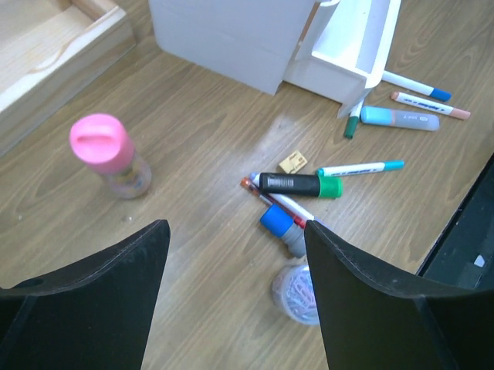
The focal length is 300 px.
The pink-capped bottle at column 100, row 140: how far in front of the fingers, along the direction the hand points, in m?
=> around 0.094 metres
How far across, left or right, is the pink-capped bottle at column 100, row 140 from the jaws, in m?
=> left by 0.107 metres
